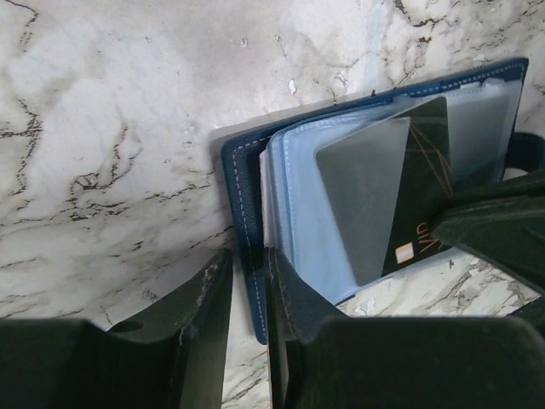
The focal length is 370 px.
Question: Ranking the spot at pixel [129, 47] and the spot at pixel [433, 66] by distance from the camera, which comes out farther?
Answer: the spot at pixel [433, 66]

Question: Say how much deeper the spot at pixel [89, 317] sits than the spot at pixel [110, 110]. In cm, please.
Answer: Close to 2.5cm.

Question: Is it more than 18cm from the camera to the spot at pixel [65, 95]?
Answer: no

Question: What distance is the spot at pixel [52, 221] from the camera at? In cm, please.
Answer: Close to 11.5cm.

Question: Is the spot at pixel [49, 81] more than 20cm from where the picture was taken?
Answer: no

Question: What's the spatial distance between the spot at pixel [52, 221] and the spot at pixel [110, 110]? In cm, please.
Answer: Roughly 4.0cm.

